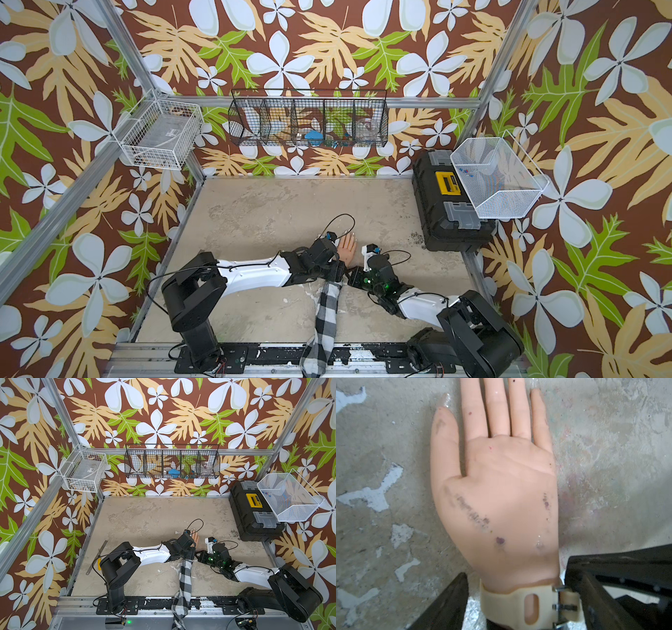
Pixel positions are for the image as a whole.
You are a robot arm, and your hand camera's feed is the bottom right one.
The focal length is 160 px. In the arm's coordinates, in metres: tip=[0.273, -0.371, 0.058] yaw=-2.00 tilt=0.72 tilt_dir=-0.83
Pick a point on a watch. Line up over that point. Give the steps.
Watch: pixel (509, 603)
Spot straight below the gripper: (526, 582)
Offset right in the image ≈ -0.011 m
Offset up in the image ≈ -0.009 m
Image right, in the arm's axes = (cos(yaw), sin(yaw)) = (cos(-2.00), sin(-2.00)) = (-0.416, -0.909)
Image up, in the arm's axes = (-sin(yaw), cos(yaw)) = (0.909, -0.416)
Move = offset right · image right + offset up · image up = -0.011 · (-0.416, -0.909) + (-0.009) · (0.909, -0.416) = (-0.004, 0.014) m
Target = tip + move = (0.273, -0.371) + (-0.004, 0.014) = (0.269, -0.357) m
Distance to move = √((-0.004)² + 0.014²) = 0.015 m
Lined up already (within 0.02 m)? 0.015 < 0.02, so yes
